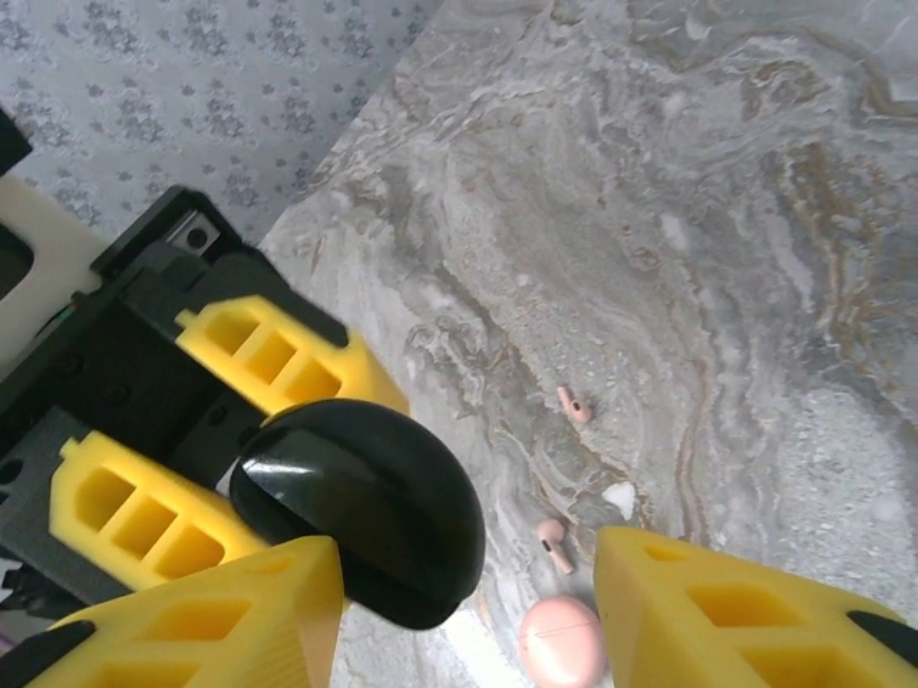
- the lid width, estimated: 24 mm.
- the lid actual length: 46 mm.
